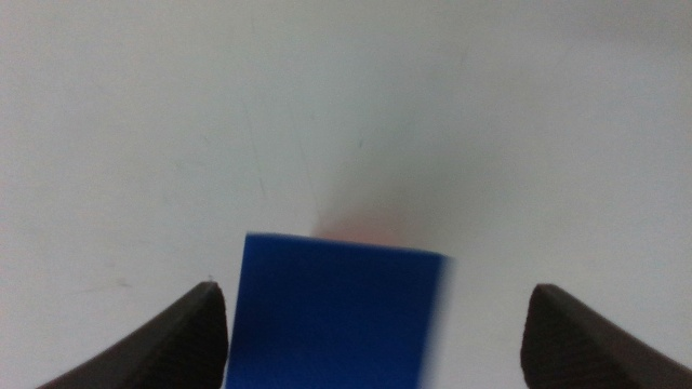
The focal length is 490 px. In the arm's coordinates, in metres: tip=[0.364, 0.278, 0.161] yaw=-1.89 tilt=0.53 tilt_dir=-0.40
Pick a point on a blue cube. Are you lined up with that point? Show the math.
Blue cube: pixel (336, 317)
Spot straight below the gripper: (363, 323)
Gap right in the picture ~ -0.008 m
Gap up in the picture ~ 0.002 m
Picture right, in the arm's axes = (cos(yaw), sin(yaw)) = (cos(-1.89), sin(-1.89)) = (-0.314, -0.949)
Picture up, in the arm's axes = (-sin(yaw), cos(yaw)) = (0.949, -0.314)
Move = gap right * picture right + gap up * picture up = -0.008 * (-0.314, -0.949) + 0.002 * (0.949, -0.314) = (0.004, 0.007) m
Goal = tip + move = (0.364, 0.278) + (0.004, 0.007) = (0.368, 0.285) m
Length of the move = sqrt(0.004**2 + 0.007**2) = 0.008 m
Lined up (within 0.02 m)? 0.008 < 0.02, so yes
